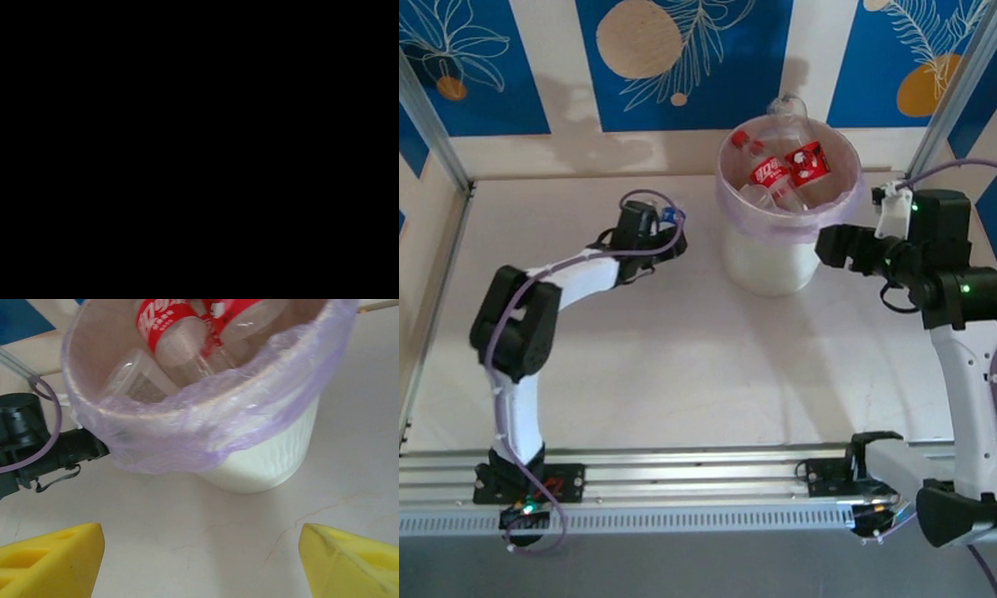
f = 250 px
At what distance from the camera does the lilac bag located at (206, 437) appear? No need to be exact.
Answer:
6 inches.
